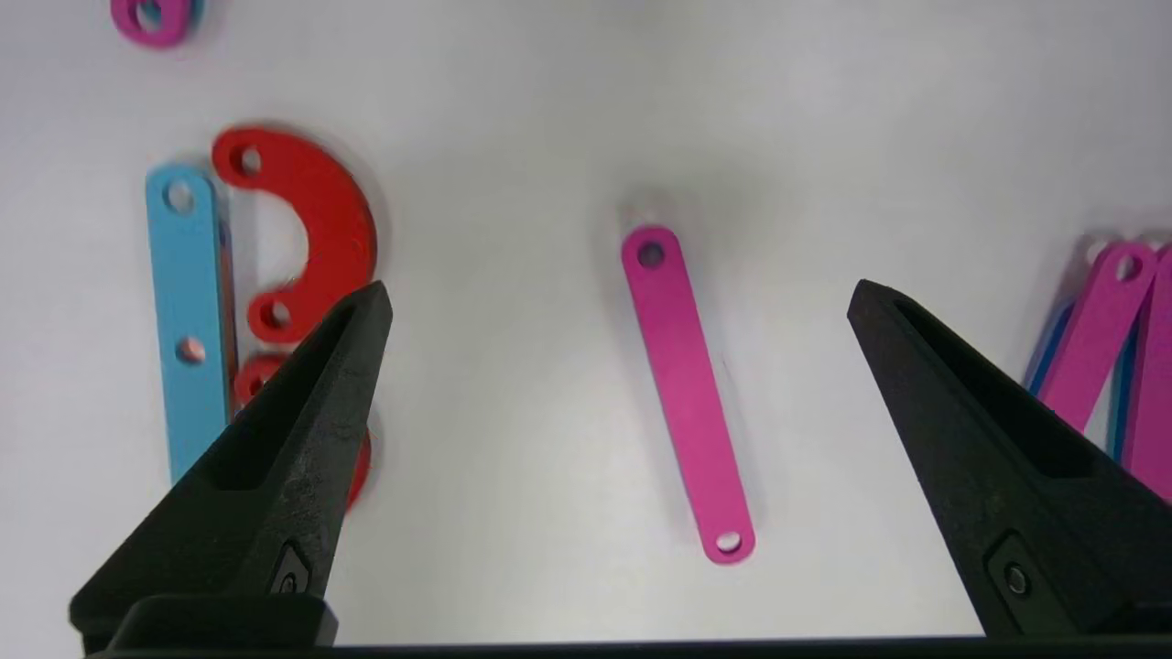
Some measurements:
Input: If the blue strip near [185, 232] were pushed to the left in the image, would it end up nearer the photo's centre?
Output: no
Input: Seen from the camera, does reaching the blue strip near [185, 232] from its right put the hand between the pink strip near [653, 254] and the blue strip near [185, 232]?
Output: yes
